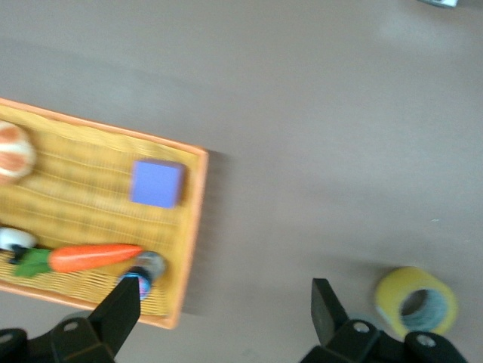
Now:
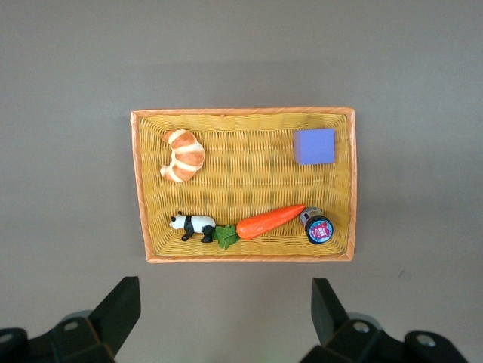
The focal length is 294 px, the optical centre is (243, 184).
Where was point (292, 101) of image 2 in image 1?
[156, 123]
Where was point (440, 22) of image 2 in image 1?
[343, 78]
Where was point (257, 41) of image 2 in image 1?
[129, 43]
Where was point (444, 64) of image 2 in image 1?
[340, 127]
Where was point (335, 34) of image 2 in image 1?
[222, 59]
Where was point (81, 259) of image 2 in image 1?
out of view
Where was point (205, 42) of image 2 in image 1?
[67, 28]
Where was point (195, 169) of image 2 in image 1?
[8, 173]
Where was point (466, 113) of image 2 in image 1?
[354, 189]
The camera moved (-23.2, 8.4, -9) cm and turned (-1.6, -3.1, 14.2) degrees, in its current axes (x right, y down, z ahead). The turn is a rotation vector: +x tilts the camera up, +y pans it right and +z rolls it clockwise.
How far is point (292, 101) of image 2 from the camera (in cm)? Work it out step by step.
Same point in image 1: (156, 123)
Lens distortion: small
With the camera's turn undone = (156, 123) rotated by (1.6, 3.1, -14.2) degrees = (159, 137)
Shift in x = 159 - 292 = -133 px
Pixels from centre = 159 - 243 = -84 px
Depth = (focal length * move right - pixels from centre * move ahead) / shift = (294 * (-23.2) - (-84) * (-9)) / (-133) = (-6820.8 - 756) / (-133) = -7576.8 / (-133) = 57.0 cm
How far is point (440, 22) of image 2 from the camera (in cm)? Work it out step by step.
Same point in image 1: (343, 78)
Lens distortion: small
With the camera's turn undone = (343, 78) rotated by (1.6, 3.1, -14.2) degrees = (331, 43)
Shift in x = 331 - 440 = -109 px
Pixels from centre = 331 - 243 = 88 px
Depth = (focal length * move right - pixels from centre * move ahead) / shift = (294 * (-23.2) - 88 * (-9)) / (-109) = (-6820.8 - (-792)) / (-109) = -6028.8 / (-109) = 55.3 cm
